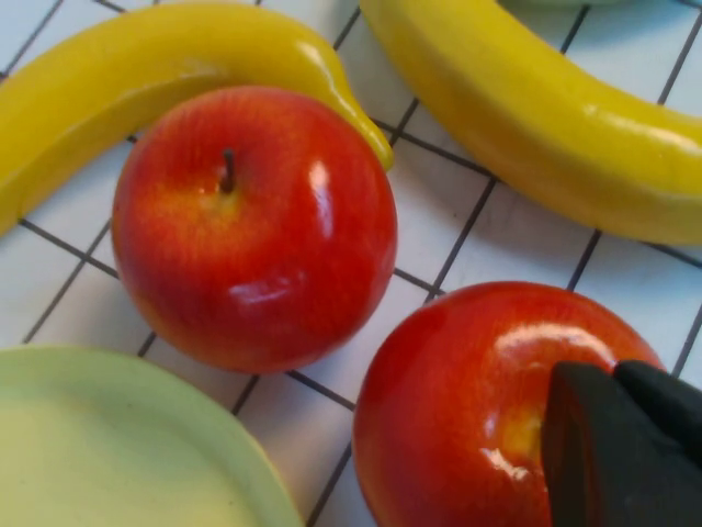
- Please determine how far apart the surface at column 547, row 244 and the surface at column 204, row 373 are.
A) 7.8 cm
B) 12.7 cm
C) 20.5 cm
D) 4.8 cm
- B) 12.7 cm
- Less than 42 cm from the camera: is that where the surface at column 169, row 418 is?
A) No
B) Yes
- B) Yes
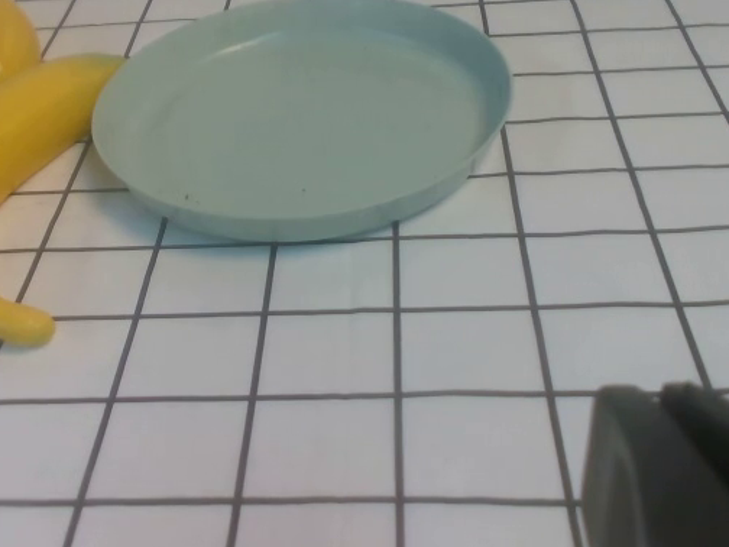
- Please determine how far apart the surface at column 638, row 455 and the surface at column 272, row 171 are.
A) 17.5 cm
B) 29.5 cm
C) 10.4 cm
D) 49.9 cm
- B) 29.5 cm
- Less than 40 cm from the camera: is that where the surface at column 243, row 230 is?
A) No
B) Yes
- B) Yes
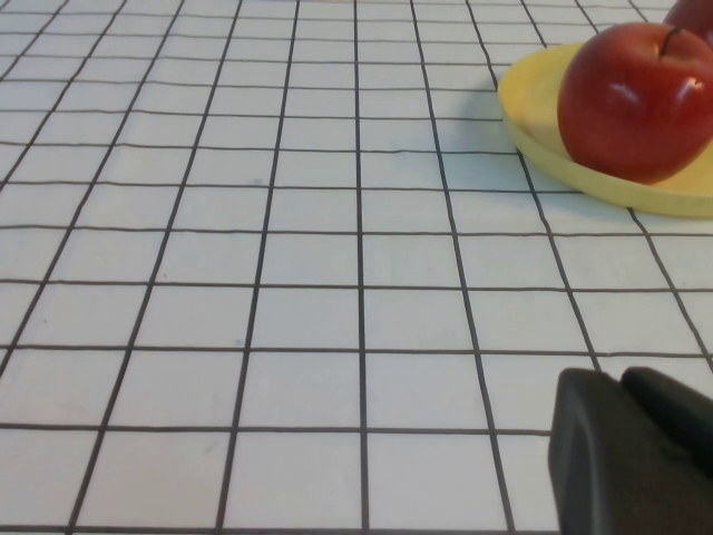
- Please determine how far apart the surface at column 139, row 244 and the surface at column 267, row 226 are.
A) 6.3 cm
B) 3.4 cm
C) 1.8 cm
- A) 6.3 cm
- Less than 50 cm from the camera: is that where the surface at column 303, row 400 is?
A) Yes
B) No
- A) Yes
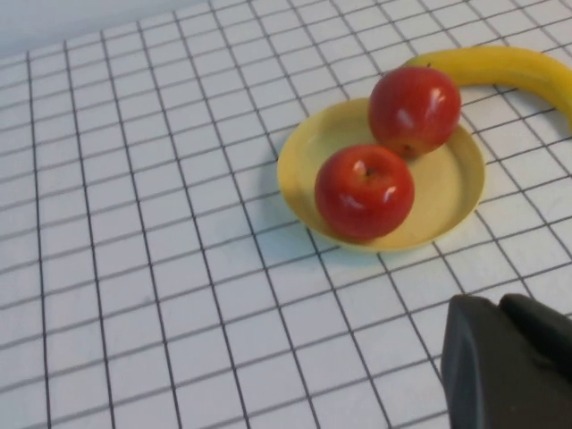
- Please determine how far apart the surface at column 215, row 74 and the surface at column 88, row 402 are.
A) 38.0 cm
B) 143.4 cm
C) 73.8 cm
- A) 38.0 cm
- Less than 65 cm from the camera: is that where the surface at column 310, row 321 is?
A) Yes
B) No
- A) Yes
